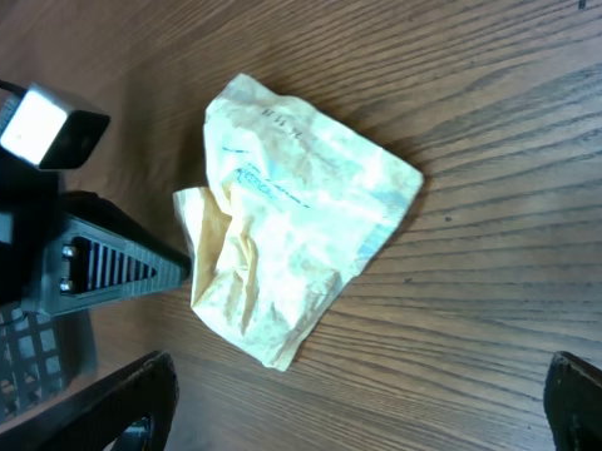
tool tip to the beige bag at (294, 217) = 147 mm.
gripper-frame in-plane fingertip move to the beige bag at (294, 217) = 38 mm to the left / 22 mm down.
